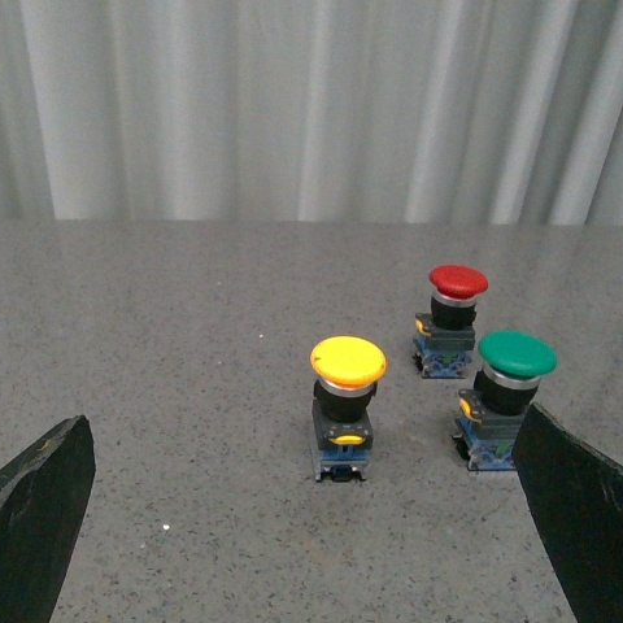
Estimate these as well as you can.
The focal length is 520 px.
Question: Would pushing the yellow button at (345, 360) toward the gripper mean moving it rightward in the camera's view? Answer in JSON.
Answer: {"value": "no"}

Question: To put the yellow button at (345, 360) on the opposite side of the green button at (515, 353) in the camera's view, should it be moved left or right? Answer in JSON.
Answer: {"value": "right"}

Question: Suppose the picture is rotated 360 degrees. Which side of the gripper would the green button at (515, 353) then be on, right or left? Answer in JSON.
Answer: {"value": "right"}

